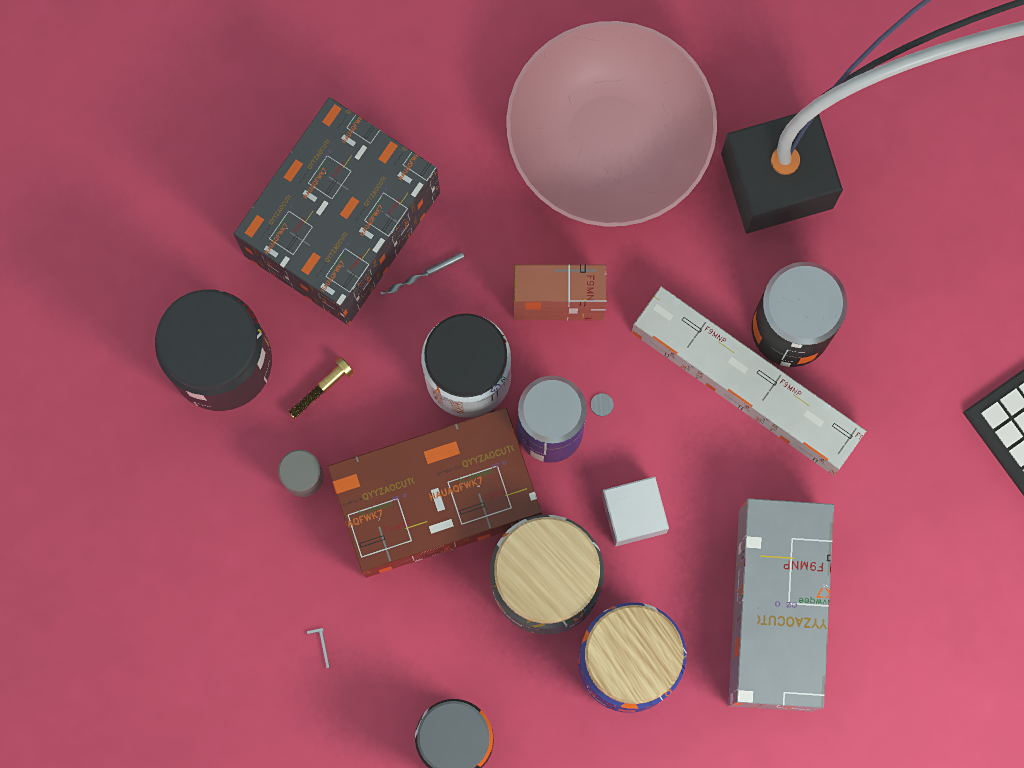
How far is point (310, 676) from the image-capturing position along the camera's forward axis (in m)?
2.303

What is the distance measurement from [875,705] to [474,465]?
0.379 meters

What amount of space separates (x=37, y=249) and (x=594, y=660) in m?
0.586

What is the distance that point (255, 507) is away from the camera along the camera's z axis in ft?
7.624

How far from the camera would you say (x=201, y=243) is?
7.730 ft

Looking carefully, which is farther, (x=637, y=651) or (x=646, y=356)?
(x=646, y=356)

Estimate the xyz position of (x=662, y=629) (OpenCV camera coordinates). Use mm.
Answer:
(116, 189, 2185)

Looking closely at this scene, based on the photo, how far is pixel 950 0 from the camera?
238.5 cm

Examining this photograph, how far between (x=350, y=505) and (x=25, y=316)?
32.3 centimetres

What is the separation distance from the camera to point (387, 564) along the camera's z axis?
226.4 cm

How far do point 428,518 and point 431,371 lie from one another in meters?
0.124

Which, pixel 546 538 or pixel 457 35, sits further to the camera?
pixel 457 35

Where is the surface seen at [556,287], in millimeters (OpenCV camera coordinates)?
(35, -77, 2259)

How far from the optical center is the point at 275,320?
2.346 m

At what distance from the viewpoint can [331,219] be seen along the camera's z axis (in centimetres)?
226.2

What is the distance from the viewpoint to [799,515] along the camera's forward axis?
2227mm

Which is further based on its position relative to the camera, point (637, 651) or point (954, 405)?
point (954, 405)
